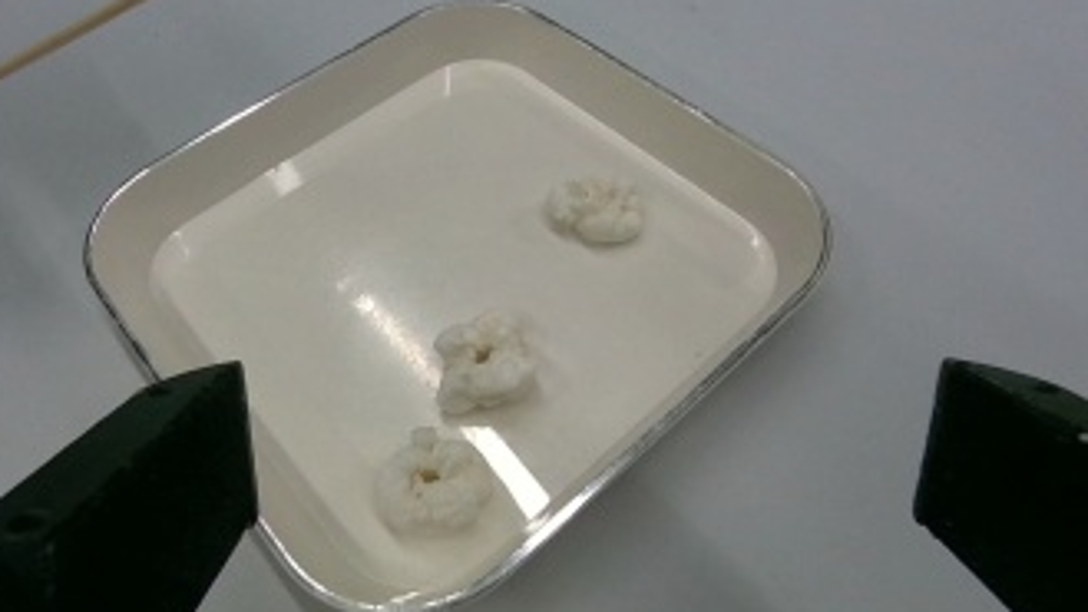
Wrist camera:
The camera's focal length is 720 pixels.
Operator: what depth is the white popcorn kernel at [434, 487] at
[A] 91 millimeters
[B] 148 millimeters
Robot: B
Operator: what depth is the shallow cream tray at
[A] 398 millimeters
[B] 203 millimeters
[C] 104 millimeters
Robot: B
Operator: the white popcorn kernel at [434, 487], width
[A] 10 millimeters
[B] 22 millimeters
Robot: B
